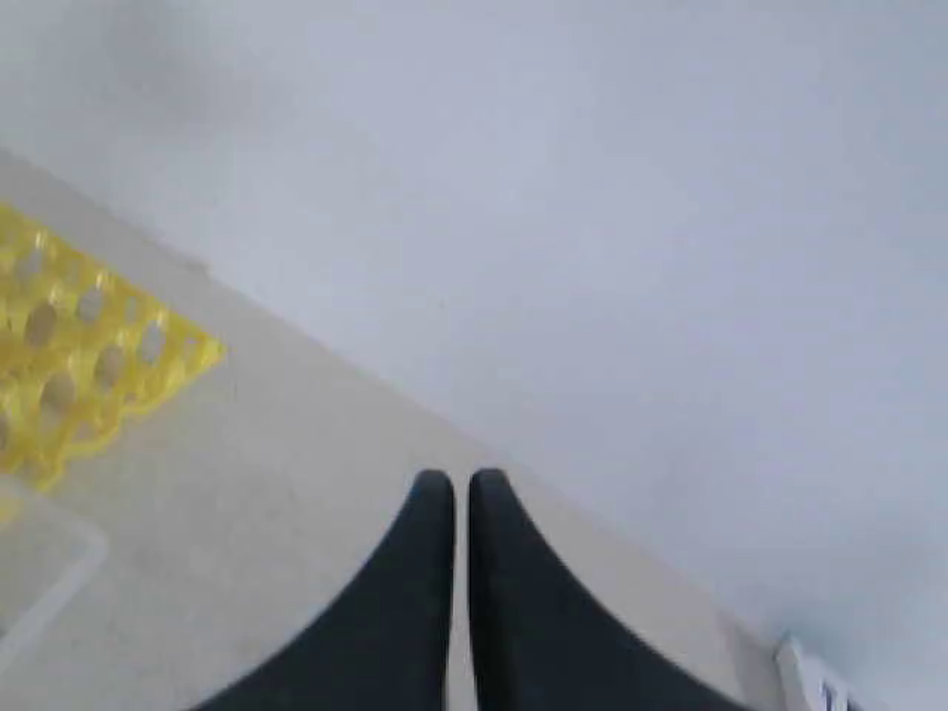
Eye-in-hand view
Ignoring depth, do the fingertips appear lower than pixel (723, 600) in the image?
No
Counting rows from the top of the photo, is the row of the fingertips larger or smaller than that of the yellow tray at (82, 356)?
Larger
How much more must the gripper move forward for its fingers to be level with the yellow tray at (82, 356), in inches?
Roughly 12.5in
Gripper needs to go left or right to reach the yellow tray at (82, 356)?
Left
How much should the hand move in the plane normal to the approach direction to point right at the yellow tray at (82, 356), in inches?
Left: 9.2in, down: 4.1in
